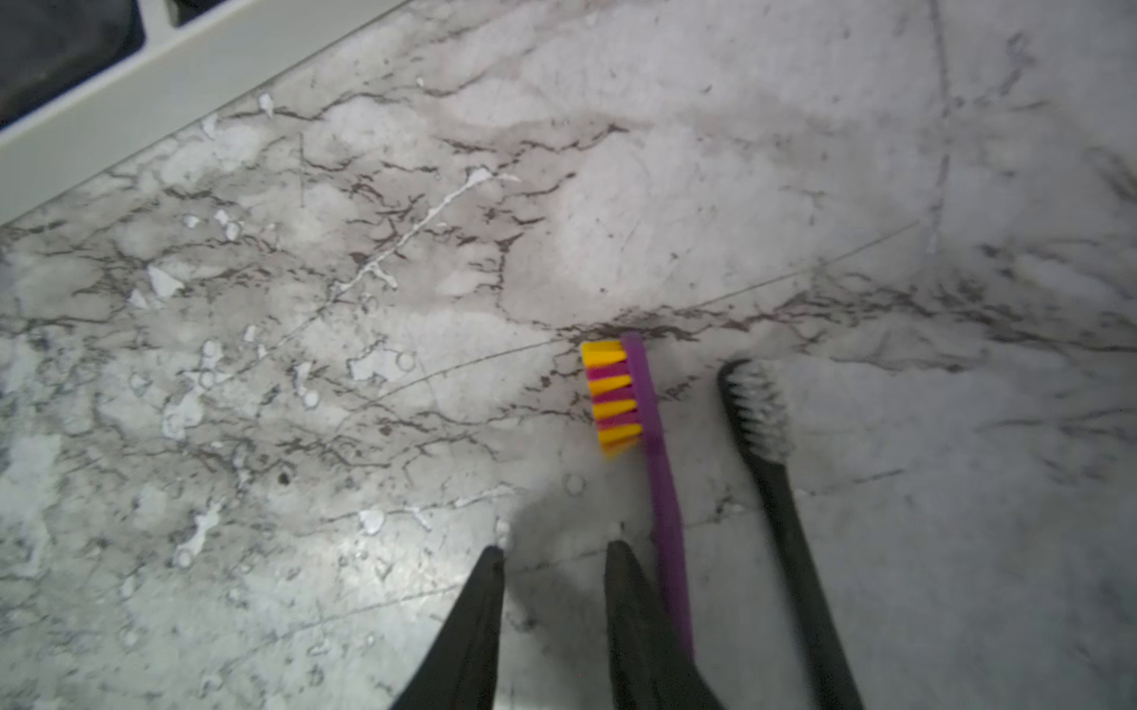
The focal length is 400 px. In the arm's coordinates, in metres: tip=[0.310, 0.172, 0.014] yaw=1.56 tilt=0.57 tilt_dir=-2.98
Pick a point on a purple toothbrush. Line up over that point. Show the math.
Purple toothbrush: pixel (656, 444)
Going straight down, the gripper lands at: (557, 566)
Offset right in the picture ≈ 0.024 m
Offset up in the picture ≈ 0.029 m
Picture right, in the arm's axes = (cos(yaw), sin(yaw)) = (cos(1.56), sin(1.56)) = (0.011, 1.000)
Picture up, in the arm's axes = (-sin(yaw), cos(yaw)) = (-1.000, 0.011)
Move = offset right · picture right + offset up · picture up = 0.024 · (0.011, 1.000) + 0.029 · (-1.000, 0.011) = (-0.029, 0.024) m
New position = tip + move = (0.310, 0.172) + (-0.029, 0.024) = (0.281, 0.196) m
Length of the move = √((-0.029)² + 0.024²) = 0.038 m
Lined up before the move (within 0.02 m)? 0.038 ≥ 0.02, so no
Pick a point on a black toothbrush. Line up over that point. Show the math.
Black toothbrush: pixel (779, 491)
Going straight down, the gripper lands at: (557, 566)
Offset right in the picture ≈ 0.051 m
Offset up in the picture ≈ 0.020 m
Picture right, in the arm's axes = (cos(yaw), sin(yaw)) = (cos(1.56), sin(1.56)) = (0.011, 1.000)
Picture up, in the arm's axes = (-sin(yaw), cos(yaw)) = (-1.000, 0.011)
Move = offset right · picture right + offset up · picture up = 0.051 · (0.011, 1.000) + 0.020 · (-1.000, 0.011) = (-0.019, 0.051) m
New position = tip + move = (0.310, 0.172) + (-0.019, 0.051) = (0.291, 0.223) m
Length of the move = √((-0.019)² + 0.051²) = 0.054 m
Lined up before the move (within 0.02 m)? 0.054 ≥ 0.02, so no
